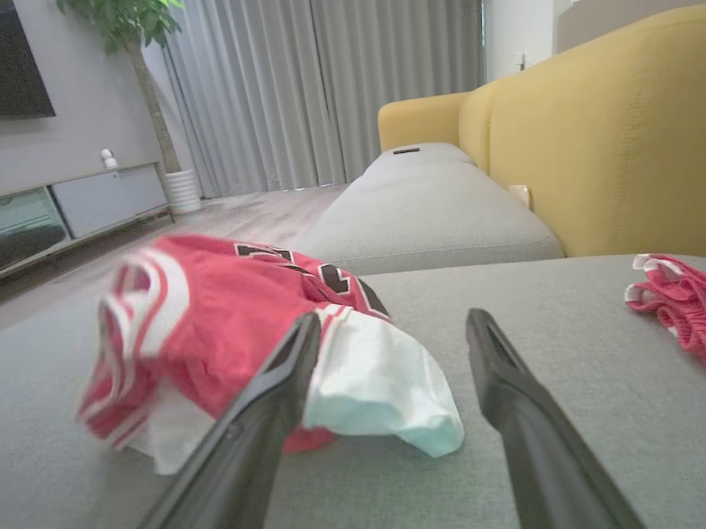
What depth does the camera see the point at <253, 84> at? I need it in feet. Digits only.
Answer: 12.5
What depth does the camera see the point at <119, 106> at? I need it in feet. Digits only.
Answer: 10.7
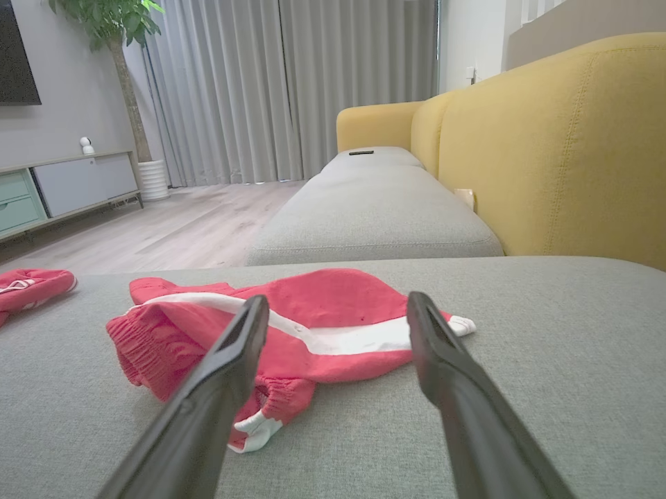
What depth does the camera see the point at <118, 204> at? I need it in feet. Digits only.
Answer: 10.9
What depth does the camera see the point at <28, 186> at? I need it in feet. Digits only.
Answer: 6.7
